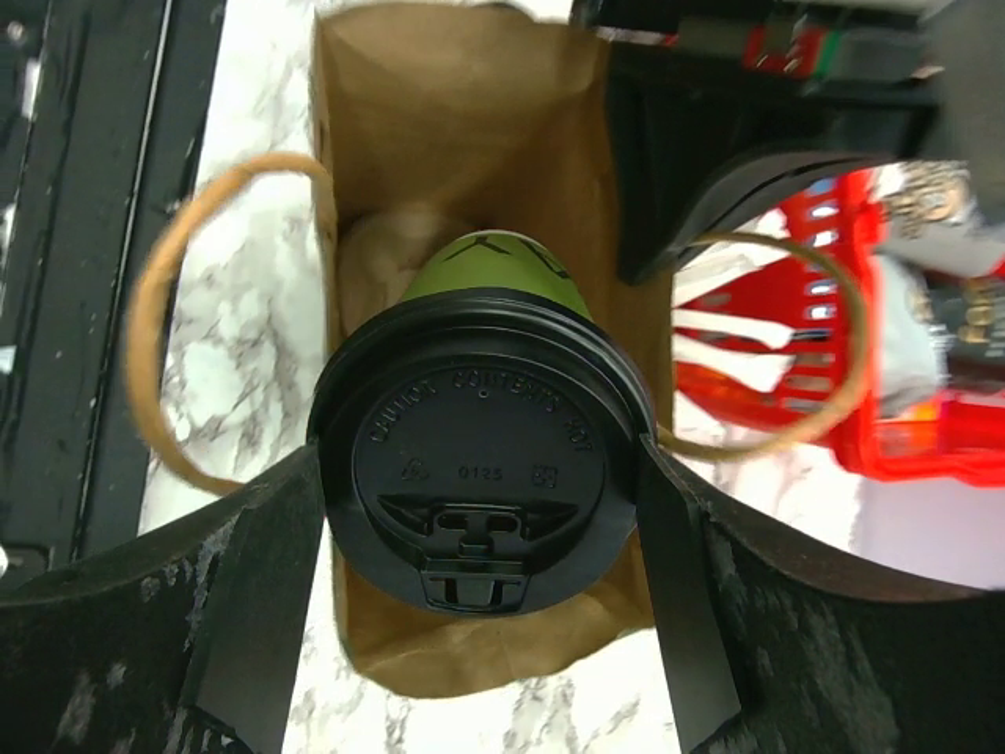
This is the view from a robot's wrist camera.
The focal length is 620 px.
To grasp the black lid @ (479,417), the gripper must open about 0.077 m.
